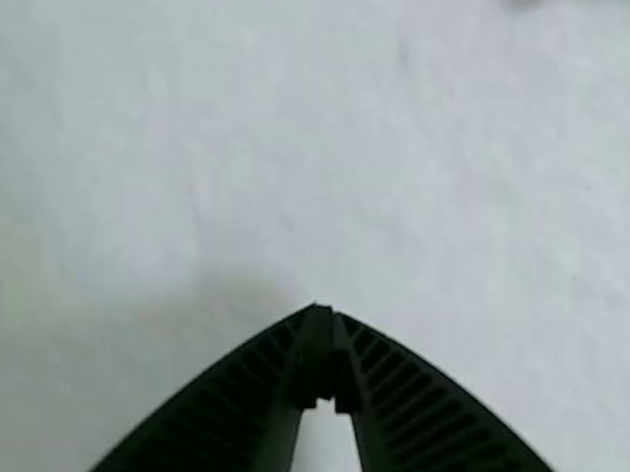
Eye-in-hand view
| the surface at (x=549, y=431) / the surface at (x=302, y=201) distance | 8.3 cm |
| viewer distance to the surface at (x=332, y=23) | 17.0 cm |
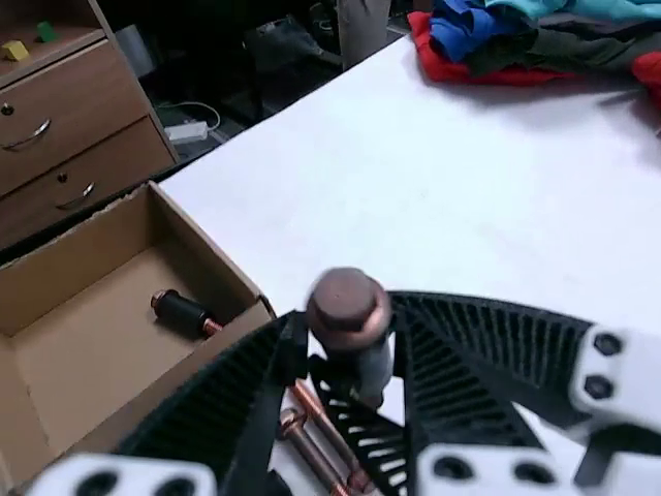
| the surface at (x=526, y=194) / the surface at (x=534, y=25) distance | 13.7 cm |
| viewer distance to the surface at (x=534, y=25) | 36.8 cm |
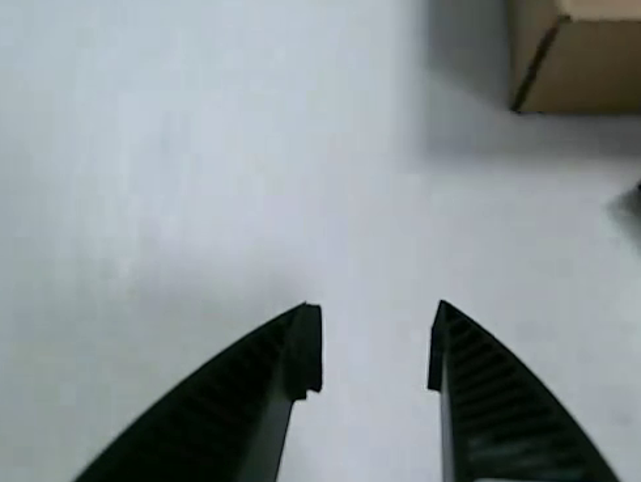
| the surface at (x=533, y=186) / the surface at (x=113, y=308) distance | 14.4 cm |
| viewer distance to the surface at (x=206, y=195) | 20.5 cm |
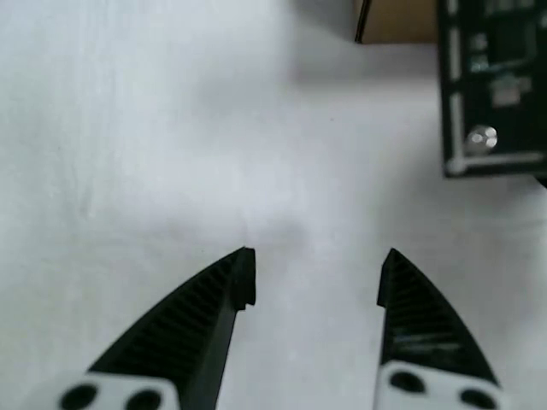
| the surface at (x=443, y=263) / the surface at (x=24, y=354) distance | 18.4 cm |
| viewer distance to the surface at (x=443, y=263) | 16.4 cm |
